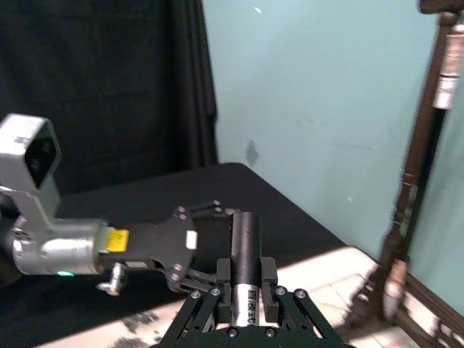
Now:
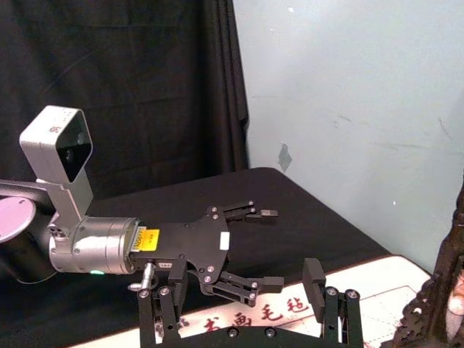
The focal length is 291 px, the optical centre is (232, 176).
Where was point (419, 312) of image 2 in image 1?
[364, 298]
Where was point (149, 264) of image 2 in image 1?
[118, 264]
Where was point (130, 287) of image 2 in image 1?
[98, 286]
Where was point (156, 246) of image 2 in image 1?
[125, 246]
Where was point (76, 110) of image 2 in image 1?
[42, 120]
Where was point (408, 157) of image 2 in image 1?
[361, 158]
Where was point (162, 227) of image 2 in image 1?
[131, 228]
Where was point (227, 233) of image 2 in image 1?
[194, 232]
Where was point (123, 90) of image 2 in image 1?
[88, 83]
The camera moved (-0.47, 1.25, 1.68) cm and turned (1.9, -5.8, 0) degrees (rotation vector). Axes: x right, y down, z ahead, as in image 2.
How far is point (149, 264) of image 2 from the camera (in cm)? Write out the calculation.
Same point in image 1: (118, 264)
Lens distortion: small
Corrected for the turn = (118, 264) rotated by (-1.9, 5.8, 0) degrees = (150, 271)
Disparity in y = 271 - 264 = 7 px, too small to triangulate
Estimated depth ≈ 27.4 cm
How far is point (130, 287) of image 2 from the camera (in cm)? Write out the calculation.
Same point in image 1: (98, 286)
Lens distortion: small
Corrected for the turn = (98, 286) rotated by (-1.9, 5.8, 0) degrees = (131, 292)
Disparity in y = 292 - 287 = 5 px, too small to triangulate
Estimated depth ≈ 27.4 cm
